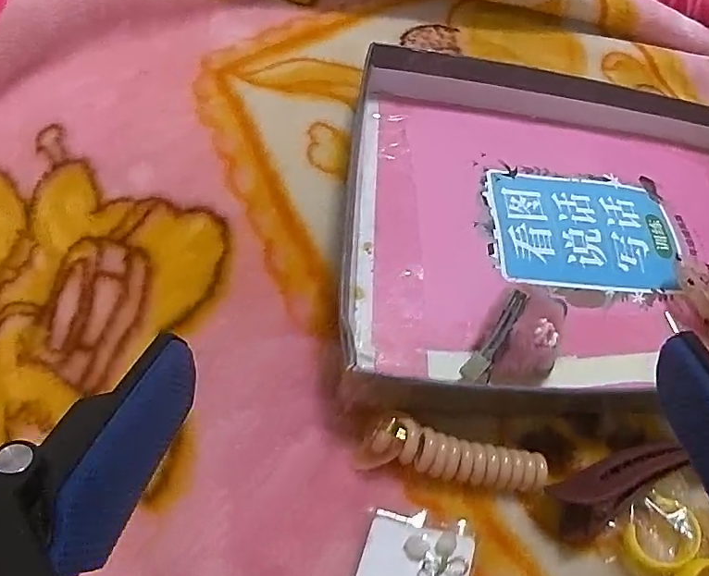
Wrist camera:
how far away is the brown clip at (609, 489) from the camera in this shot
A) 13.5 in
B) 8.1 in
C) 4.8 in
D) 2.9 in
B) 8.1 in
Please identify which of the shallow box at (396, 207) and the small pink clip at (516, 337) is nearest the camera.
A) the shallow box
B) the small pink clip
B) the small pink clip
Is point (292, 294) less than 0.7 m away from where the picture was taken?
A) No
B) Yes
B) Yes
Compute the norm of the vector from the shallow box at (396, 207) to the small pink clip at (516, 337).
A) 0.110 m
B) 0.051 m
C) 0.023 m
A) 0.110 m
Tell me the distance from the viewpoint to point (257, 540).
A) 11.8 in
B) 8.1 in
B) 8.1 in
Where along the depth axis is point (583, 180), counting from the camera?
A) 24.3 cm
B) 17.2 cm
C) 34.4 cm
C) 34.4 cm
